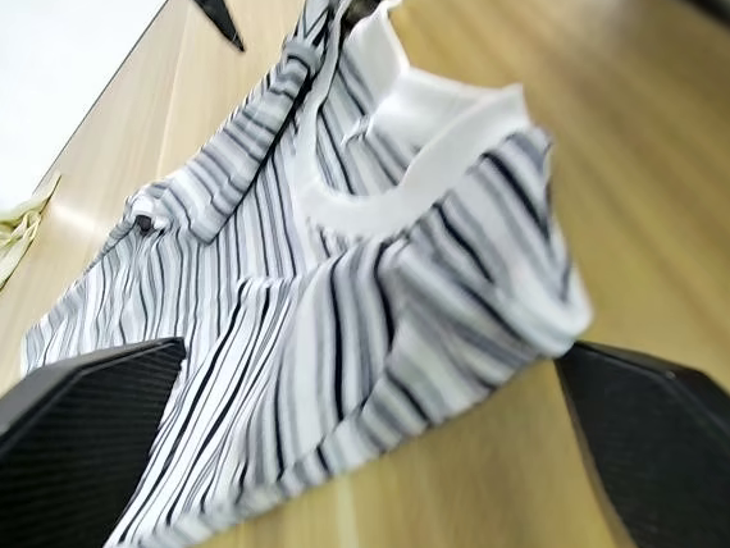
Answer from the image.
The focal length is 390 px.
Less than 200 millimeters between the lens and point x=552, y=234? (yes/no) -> yes
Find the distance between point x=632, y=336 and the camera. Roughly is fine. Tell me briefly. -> Maybe 87 millimeters.
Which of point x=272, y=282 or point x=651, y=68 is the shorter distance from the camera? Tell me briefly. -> Point x=651, y=68, it seems.
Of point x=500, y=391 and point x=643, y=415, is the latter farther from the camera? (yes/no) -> no
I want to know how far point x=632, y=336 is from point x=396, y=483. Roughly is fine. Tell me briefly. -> 69 millimeters or so.
